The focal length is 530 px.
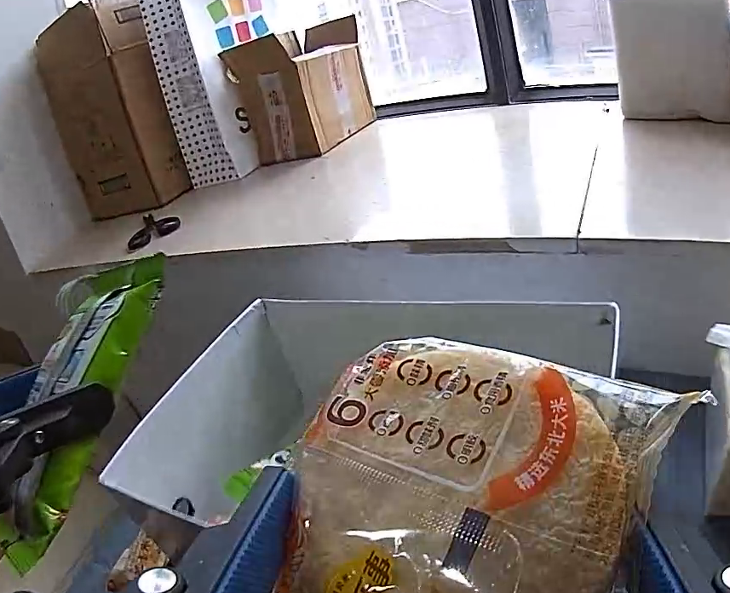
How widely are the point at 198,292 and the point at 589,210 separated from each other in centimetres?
43.8

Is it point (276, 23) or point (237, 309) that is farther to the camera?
point (276, 23)

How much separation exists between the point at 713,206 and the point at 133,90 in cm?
82.7

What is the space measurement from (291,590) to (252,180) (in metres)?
0.750

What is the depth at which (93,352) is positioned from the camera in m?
0.202

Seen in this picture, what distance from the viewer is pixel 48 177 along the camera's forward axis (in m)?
0.861

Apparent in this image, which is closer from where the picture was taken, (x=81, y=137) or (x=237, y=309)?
(x=237, y=309)

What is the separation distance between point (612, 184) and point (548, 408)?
0.409 m

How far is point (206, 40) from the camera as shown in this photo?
2.483ft

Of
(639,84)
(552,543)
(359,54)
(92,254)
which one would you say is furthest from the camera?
(359,54)

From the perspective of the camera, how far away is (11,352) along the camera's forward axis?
110.8 centimetres

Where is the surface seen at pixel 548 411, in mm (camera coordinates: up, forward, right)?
(-25, 106, 39)

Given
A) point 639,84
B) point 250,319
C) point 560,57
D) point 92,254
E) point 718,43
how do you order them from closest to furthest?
point 250,319
point 718,43
point 639,84
point 92,254
point 560,57

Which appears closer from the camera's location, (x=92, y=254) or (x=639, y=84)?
(x=639, y=84)

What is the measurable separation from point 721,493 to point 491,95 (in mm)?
795

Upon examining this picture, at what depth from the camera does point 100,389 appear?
7.56 inches

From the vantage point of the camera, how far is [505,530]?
9.6 cm

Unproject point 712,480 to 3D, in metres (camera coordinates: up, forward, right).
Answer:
(-0.116, 0.264, 0.218)

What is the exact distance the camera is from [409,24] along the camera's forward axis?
89.7cm

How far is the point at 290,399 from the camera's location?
47.4 centimetres

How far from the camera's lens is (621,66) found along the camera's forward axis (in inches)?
23.38

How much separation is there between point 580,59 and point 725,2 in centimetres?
33.7

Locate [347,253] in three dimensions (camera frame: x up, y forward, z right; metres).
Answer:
(0.039, 0.480, -0.017)
